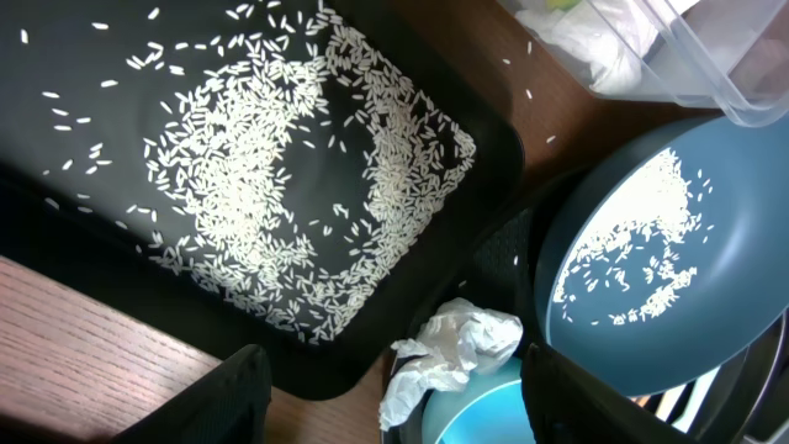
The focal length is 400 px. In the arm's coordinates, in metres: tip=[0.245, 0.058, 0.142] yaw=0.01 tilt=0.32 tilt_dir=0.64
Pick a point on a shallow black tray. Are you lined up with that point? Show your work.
Shallow black tray: pixel (69, 246)
Where the gripper would land: (330, 215)
Offset right in the image ≈ -0.127 m
Offset up in the image ≈ -0.006 m
Image right, in the arm's axes = (cos(yaw), sin(yaw)) = (cos(0.01), sin(0.01)) = (1.000, 0.010)
Image up, in the arm's axes = (-sin(yaw), cos(yaw)) = (-0.010, 1.000)
Move = offset right × image right + offset up × image up = -0.127 × (1.000, 0.010) + (-0.006) × (-0.010, 1.000) = (-0.127, -0.007) m
Target = tip + move = (0.245, 0.058) + (-0.127, -0.007) = (0.118, 0.051) m
Distance to move = √((-0.127)² + (-0.007)²) = 0.127 m
Lined up (within 0.02 m)? 0.127 ≥ 0.02, so no
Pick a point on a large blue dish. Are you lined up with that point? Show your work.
Large blue dish: pixel (650, 355)
Where the gripper would land: (330, 215)
Offset right in the image ≈ 0.235 m
Offset up in the image ≈ -0.117 m
Image right, in the arm's axes = (cos(yaw), sin(yaw)) = (cos(0.01), sin(0.01)) = (1.000, 0.010)
Image up, in the arm's axes = (-sin(yaw), cos(yaw)) = (-0.010, 1.000)
Move = offset right × image right + offset up × image up = 0.235 × (1.000, 0.010) + (-0.117) × (-0.010, 1.000) = (0.236, -0.115) m
Target = tip + move = (0.245, 0.058) + (0.236, -0.115) = (0.481, -0.057) m
Distance to move = √(0.236² + (-0.115)²) = 0.263 m
Lined up (within 0.02 m)? 0.263 ≥ 0.02, so no
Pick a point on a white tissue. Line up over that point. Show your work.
White tissue: pixel (466, 341)
Where the gripper would land: (330, 215)
Offset right in the image ≈ 0.076 m
Offset up in the image ≈ -0.074 m
Image right, in the arm's axes = (cos(yaw), sin(yaw)) = (cos(0.01), sin(0.01)) = (1.000, 0.010)
Image up, in the arm's axes = (-sin(yaw), cos(yaw)) = (-0.010, 1.000)
Move = offset right × image right + offset up × image up = 0.076 × (1.000, 0.010) + (-0.074) × (-0.010, 1.000) = (0.077, -0.073) m
Target = tip + move = (0.245, 0.058) + (0.077, -0.073) = (0.322, -0.015) m
Distance to move = √(0.077² + (-0.073)²) = 0.106 m
Lined up before the move (within 0.02 m)? 0.106 ≥ 0.02, so no
